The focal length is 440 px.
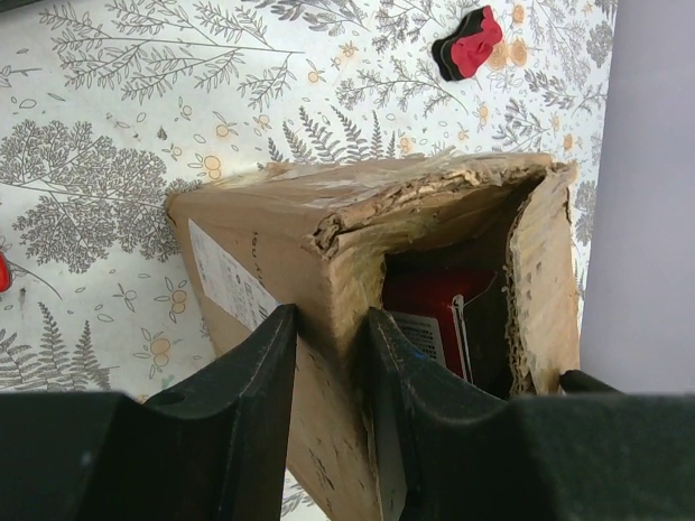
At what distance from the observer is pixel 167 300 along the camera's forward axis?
29.8 cm

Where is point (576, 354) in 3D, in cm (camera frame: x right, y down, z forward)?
(9.6, 3.9, 18.5)

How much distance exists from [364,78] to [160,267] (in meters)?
0.23

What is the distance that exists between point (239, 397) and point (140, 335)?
0.816 feet

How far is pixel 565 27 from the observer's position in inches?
20.88

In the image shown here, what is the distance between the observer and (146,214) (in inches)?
11.18

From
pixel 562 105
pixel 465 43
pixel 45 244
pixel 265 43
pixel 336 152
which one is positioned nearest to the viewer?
pixel 45 244

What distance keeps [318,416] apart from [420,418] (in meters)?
0.10

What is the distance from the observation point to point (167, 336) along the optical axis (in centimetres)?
30.1

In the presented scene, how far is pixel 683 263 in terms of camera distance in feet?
1.91

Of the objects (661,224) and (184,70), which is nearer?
(184,70)

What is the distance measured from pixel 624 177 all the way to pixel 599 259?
122 millimetres

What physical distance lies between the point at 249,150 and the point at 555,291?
234mm

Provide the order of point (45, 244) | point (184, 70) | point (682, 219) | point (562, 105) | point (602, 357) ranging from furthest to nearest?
point (602, 357) > point (682, 219) > point (562, 105) > point (184, 70) > point (45, 244)

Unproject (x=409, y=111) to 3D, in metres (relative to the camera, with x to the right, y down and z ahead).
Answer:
(0.057, -0.136, 0.405)

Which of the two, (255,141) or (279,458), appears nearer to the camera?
(279,458)

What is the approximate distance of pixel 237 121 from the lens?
0.31m

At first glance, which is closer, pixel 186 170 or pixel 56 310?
pixel 56 310

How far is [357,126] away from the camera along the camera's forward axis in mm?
373

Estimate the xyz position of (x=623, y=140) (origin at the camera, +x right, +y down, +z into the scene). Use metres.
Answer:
(0.393, -0.171, 0.632)

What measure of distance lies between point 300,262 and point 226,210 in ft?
0.22

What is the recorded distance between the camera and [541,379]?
16.3 centimetres

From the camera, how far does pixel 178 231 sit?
10.96 inches
